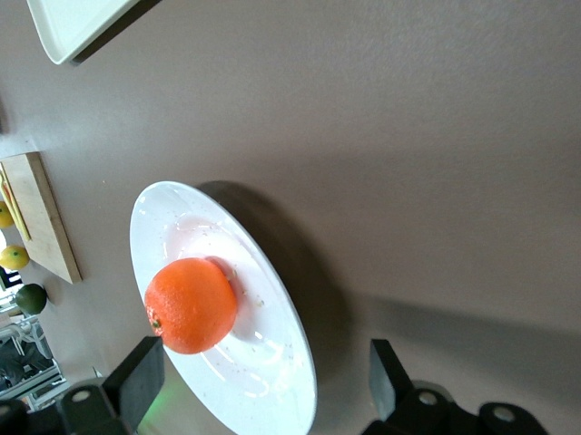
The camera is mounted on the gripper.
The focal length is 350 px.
- Is point x=377, y=265 more than 100 mm from where the picture was taken? (yes/no)
- yes
- Please determine whether point x=231, y=194 is closer to the camera than point x=543, y=46. (yes/no)
- no
- Point x=522, y=386 vs point x=154, y=174, which is nearer the lens?
- point x=522, y=386
- Of point x=6, y=186 and point x=444, y=409, which sits deeper in the scene?
- point x=6, y=186
